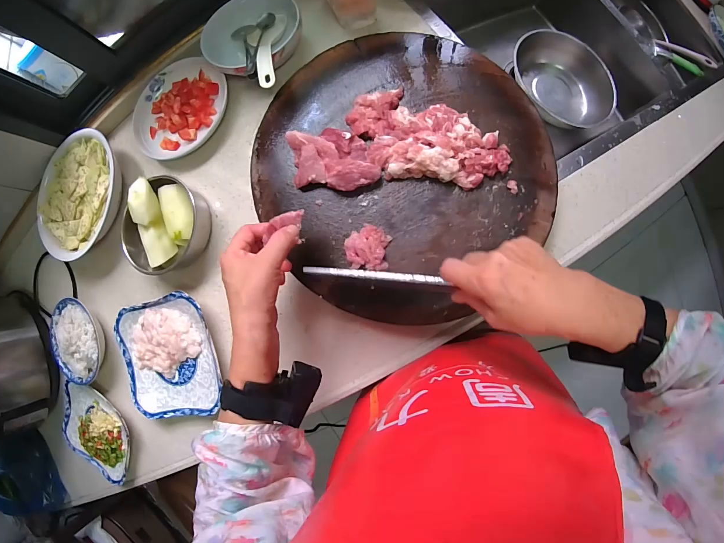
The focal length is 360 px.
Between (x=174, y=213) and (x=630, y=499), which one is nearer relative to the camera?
(x=630, y=499)

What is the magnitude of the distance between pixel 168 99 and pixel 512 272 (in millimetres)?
545

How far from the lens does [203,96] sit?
1.506ft

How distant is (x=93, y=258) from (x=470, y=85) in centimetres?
66.6

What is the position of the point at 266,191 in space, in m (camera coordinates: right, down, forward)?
(-0.119, -0.101, 0.431)

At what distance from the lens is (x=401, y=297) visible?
40.5cm

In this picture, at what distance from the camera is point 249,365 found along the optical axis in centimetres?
29.9

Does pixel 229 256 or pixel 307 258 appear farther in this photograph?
pixel 307 258

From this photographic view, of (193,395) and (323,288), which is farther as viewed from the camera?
(193,395)

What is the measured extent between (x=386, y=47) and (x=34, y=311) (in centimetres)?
80.2

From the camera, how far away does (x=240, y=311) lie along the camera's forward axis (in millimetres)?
304

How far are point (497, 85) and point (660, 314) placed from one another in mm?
344

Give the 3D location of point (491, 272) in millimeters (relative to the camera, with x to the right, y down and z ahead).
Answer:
(100, 0, 266)

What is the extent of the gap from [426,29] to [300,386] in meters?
0.530

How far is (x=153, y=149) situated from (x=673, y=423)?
0.716 meters

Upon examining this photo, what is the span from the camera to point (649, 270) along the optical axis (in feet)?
4.222

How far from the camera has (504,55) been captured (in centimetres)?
67.0

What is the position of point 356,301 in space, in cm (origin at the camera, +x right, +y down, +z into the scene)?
(-0.7, 3.4, 41.6)

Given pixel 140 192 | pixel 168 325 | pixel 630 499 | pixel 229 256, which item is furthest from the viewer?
pixel 168 325

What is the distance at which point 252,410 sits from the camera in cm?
29.1

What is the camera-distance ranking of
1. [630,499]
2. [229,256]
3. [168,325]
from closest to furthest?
[630,499], [229,256], [168,325]

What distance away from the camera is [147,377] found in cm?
47.8

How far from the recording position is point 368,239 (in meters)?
0.395
